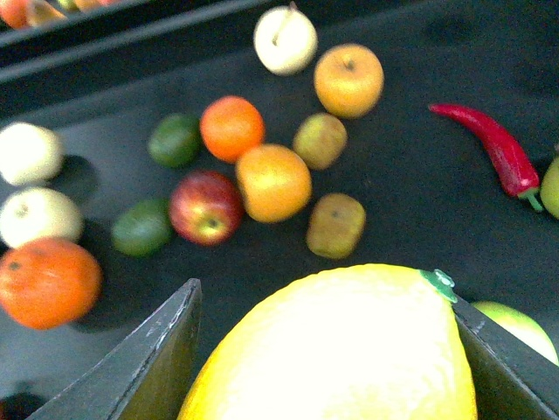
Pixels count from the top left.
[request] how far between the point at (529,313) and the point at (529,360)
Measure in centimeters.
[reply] approx. 32.0 centimeters
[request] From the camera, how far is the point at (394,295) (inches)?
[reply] approx. 3.1 inches
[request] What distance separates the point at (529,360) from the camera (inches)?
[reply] approx. 2.7 inches
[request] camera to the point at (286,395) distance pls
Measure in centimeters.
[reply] approx. 6.2 centimeters
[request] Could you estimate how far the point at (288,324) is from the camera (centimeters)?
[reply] approx. 7.4 centimeters
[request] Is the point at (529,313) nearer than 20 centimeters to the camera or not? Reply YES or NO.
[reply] NO
